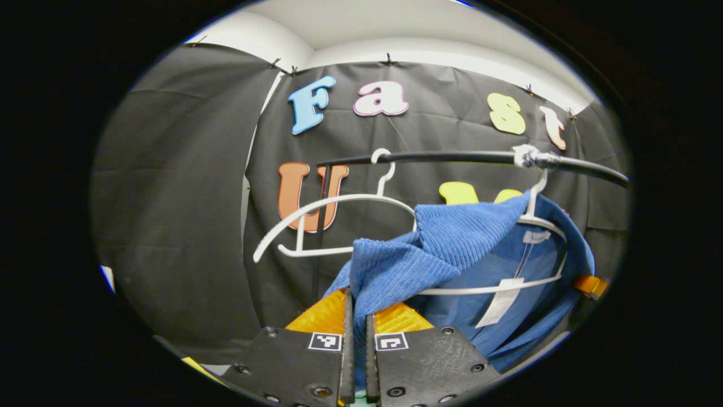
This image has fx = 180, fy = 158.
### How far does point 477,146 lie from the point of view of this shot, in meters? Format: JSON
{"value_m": 0.488}

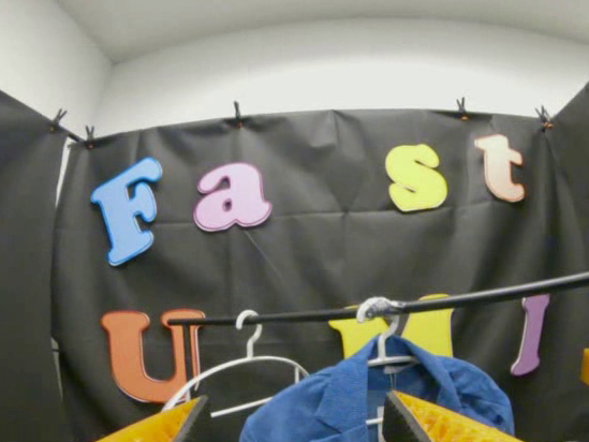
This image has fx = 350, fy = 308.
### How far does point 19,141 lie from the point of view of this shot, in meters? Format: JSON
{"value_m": 0.808}

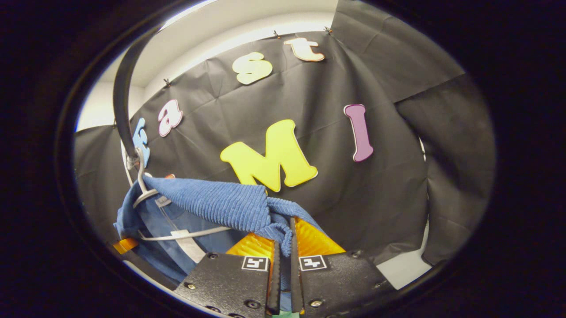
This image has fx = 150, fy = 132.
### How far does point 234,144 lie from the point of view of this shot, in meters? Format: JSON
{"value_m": 0.547}

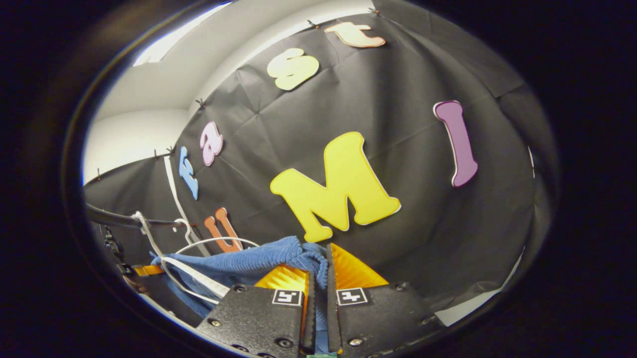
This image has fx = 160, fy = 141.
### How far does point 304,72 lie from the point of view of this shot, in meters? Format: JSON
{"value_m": 0.429}

